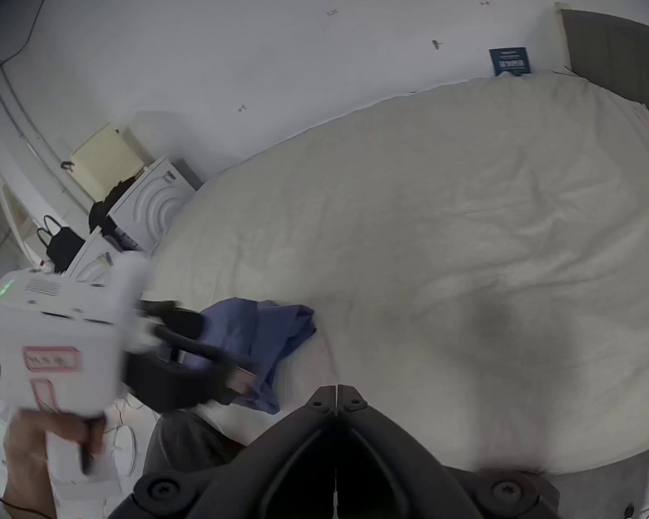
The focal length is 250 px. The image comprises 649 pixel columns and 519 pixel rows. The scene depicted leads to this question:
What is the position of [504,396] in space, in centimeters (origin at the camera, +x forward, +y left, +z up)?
(17.5, -17.4, -12.9)

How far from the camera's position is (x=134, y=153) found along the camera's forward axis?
1.349 meters

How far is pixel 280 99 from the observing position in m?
1.099

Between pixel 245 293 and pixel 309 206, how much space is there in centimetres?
23.2

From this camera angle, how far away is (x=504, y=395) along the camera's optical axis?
176 millimetres

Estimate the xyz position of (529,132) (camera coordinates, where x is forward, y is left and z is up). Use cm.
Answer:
(36.8, -42.4, 28.5)

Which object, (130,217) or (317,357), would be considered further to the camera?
(130,217)

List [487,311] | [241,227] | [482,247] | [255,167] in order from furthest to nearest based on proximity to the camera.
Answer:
[255,167]
[241,227]
[482,247]
[487,311]

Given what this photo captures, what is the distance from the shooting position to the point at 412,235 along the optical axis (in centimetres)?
36.0

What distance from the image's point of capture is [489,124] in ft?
1.472

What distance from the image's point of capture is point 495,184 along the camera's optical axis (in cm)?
33.8

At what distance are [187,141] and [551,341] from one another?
187.9 cm

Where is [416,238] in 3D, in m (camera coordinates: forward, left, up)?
(0.352, -0.135, 0.032)

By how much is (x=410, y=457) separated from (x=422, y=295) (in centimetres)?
26.0

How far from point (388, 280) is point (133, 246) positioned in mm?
1427

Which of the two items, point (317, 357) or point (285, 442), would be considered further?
point (317, 357)

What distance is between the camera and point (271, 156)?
1.011 m

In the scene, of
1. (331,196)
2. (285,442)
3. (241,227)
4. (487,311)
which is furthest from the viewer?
(241,227)

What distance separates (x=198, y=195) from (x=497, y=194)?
1379mm

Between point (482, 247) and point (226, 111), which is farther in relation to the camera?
point (226, 111)

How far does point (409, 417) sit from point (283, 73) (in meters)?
1.343

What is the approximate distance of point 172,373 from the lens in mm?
117

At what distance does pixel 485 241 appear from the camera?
0.955ft
